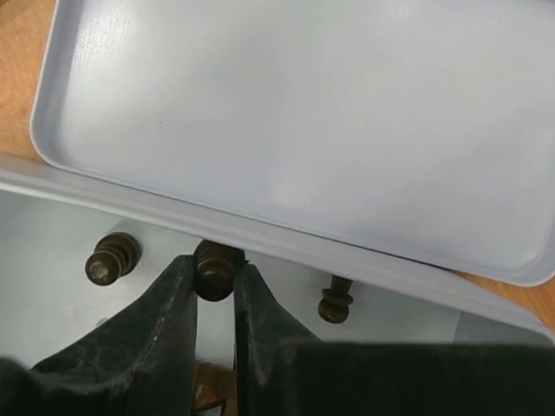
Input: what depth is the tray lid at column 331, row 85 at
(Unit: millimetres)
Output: About 180 millimetres.
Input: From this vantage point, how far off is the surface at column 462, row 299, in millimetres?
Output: About 135 millimetres.
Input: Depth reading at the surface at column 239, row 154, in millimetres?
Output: About 179 millimetres.
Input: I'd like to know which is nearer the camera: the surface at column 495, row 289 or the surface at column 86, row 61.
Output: The surface at column 86, row 61.
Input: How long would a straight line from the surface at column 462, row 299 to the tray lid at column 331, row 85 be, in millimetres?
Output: About 86 millimetres.
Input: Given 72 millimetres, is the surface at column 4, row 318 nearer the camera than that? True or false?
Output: False.
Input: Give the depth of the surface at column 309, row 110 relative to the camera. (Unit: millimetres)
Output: About 180 millimetres.
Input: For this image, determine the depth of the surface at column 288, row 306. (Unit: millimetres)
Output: About 188 millimetres.
